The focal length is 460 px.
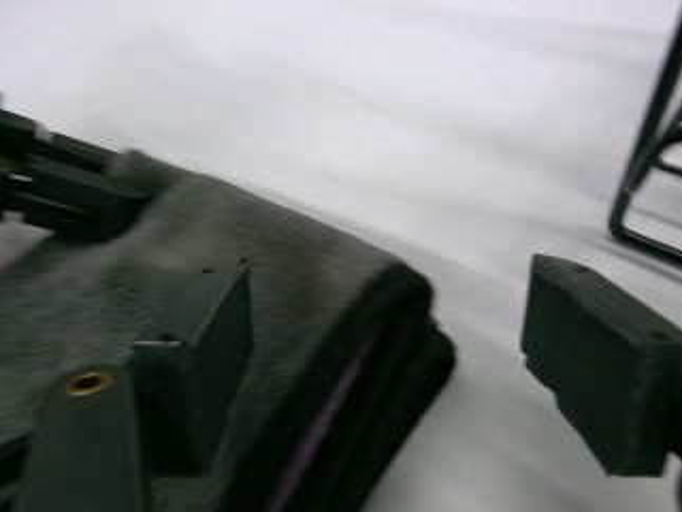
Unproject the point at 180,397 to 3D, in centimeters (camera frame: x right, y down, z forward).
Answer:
(-2.2, 1.9, 6.3)

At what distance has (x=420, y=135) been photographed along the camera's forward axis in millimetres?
187

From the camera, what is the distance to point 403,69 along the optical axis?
21.3 cm

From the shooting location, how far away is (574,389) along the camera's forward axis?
0.262ft

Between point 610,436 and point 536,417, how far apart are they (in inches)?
2.05

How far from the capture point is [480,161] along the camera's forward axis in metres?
0.17

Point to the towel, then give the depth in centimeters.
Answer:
[312, 278], 10.7 centimeters

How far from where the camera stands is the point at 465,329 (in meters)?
0.14

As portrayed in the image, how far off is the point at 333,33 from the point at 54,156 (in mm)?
149

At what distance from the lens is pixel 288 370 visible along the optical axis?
0.309ft

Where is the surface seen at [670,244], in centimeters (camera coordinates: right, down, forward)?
(9.9, -0.4, 13.7)

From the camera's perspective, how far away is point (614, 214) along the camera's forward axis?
136 millimetres

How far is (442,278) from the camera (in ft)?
0.49

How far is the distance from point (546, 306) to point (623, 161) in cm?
10.1

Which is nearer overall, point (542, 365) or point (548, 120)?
point (542, 365)

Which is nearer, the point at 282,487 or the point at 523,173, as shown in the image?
the point at 282,487

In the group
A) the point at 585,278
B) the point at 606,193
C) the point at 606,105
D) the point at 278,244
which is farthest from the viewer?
the point at 606,105

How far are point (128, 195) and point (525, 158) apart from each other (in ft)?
0.47
